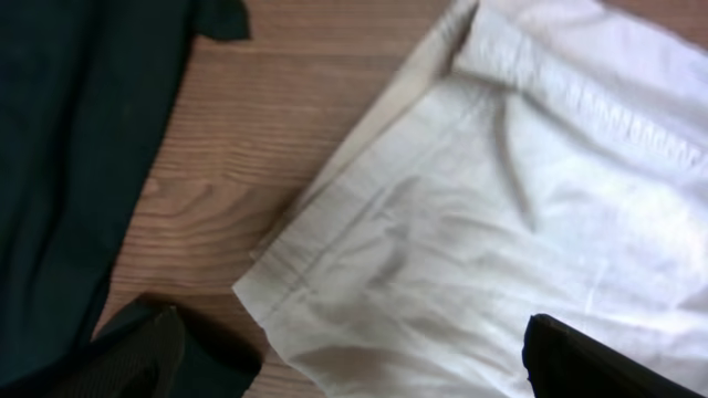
(1) For alignment with the black cloth at (94, 53), what lateral step should the arm take, in mm? Just the number. Positive means right.
Solution: -171
(2) how far forward must the claw go to be level with the beige cloth at (502, 205)
Use mm. Just the number.
Solution: 138
(3) Should the TCP slide left or right to align with the beige cloth at (502, 205)?
Solution: right
(4) Along the approach direction, how far is the black cloth at (94, 53) past the fingertips, in mm? Just the number.
Solution: 181
(5) On the wrist camera, does the arm need to shift up or down to be pointed dead at the black cloth at (94, 53)?
Solution: up
